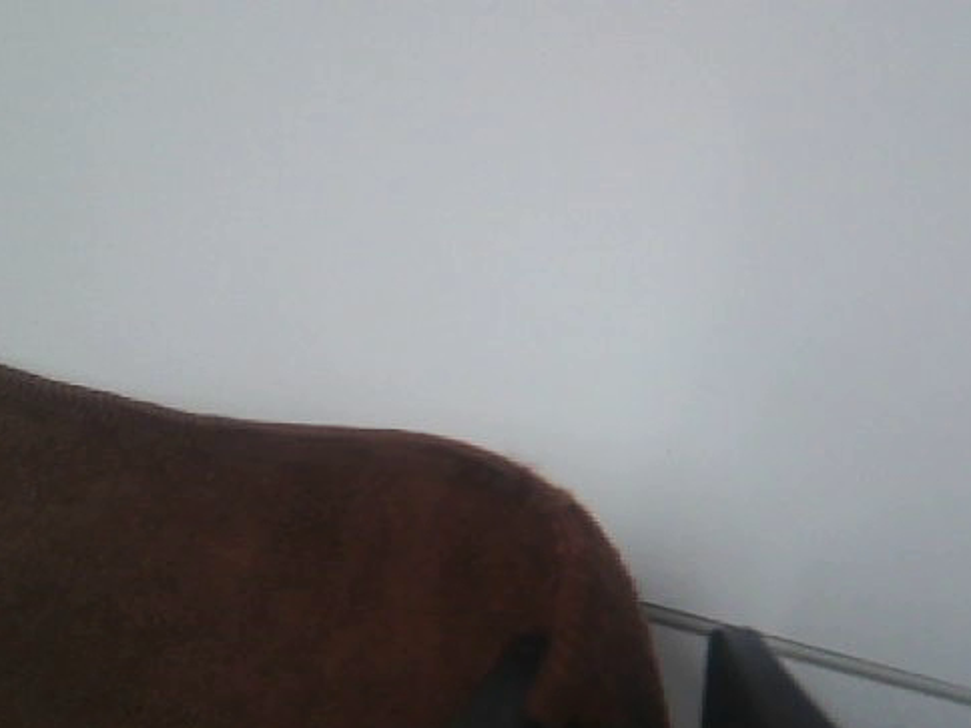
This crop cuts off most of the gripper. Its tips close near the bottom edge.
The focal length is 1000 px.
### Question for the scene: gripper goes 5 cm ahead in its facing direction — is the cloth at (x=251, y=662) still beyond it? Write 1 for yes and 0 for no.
1

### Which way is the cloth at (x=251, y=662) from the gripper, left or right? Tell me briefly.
Left.

